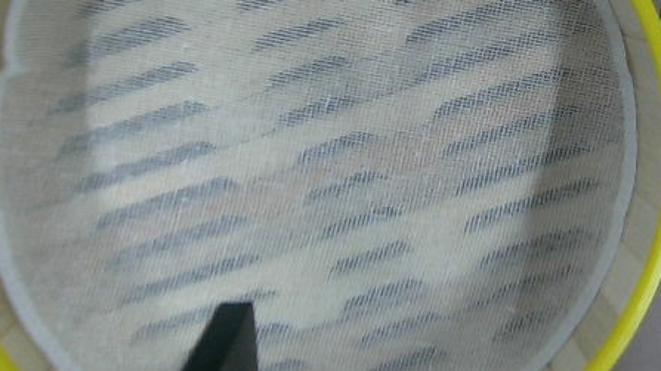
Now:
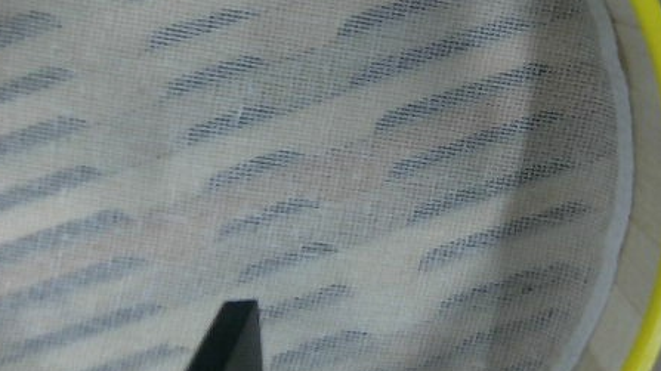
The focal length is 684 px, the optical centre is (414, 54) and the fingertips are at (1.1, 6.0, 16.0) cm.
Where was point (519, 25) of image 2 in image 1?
[549, 36]
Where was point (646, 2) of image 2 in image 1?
[650, 20]
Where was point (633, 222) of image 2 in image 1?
[636, 192]
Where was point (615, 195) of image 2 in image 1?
[622, 172]
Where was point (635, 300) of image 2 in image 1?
[638, 251]
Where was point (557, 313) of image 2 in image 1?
[574, 267]
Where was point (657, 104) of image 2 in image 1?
[657, 99]
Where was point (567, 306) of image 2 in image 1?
[582, 261]
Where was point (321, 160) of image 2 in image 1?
[390, 140]
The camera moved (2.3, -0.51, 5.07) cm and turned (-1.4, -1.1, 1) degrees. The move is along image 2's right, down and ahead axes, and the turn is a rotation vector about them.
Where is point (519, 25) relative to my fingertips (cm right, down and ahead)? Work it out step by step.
In image 1: (549, 36)
Lens distortion: small
With the camera's turn undone = (549, 36) rotated by (1.4, 1.1, -1) degrees = (562, 17)
Shift in x = 562 - 519 = 43 px
Pixels from centre = 562 - 414 = 148 px
Depth = (focal length * move right - pixels from centre * move ahead) / shift = (684 * 2.3 - 148 * 5.07) / 43 = (1573.2 - 750.36) / 43 = 822.84 / 43 = 19.1 cm
Right of the camera = (x - centre x) * depth / focal length = (519 - 414) * 19.1 / 684 = 2.9 cm
Down from the camera = (y - centre y) * depth / focal length = (25 - 54) * 19.1 / 684 = -0.8 cm
From the fingertips = (right, down, depth) - fingertips = (2.9, -0.8, 19.1) - (1.1, 6.0, 16.0) = (1.8, -6.8, 3.1) cm
If I closed now, would that point be between the fingertips? no
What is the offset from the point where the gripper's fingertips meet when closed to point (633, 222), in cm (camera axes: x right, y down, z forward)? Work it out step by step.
In image 1: (636, 192)
Lens distortion: small
With the camera's turn undone = (636, 192) rotated by (1.4, 1.1, -1) degrees = (652, 172)
Shift in y = 172 - 222 = -50 px
Pixels from centre = 172 - 54 = 118 px
Depth = (focal length * move down - pixels from centre * move ahead) / shift = (684 * (-0.51) - 118 * 5.07) / (-50) = (-348.84 - 598.26) / (-50) = -947.1 / (-50) = 18.9 cm
Right of the camera = (x - centre x) * depth / focal length = (633 - 414) * 18.9 / 684 = 6.1 cm
Down from the camera = (y - centre y) * depth / focal length = (222 - 54) * 18.9 / 684 = 4.6 cm
From the fingertips = (right, down, depth) - fingertips = (6.1, 4.6, 18.9) - (1.1, 6.0, 16.0) = (5.0, -1.4, 2.9) cm
If I closed now, would that point be between the fingertips? no
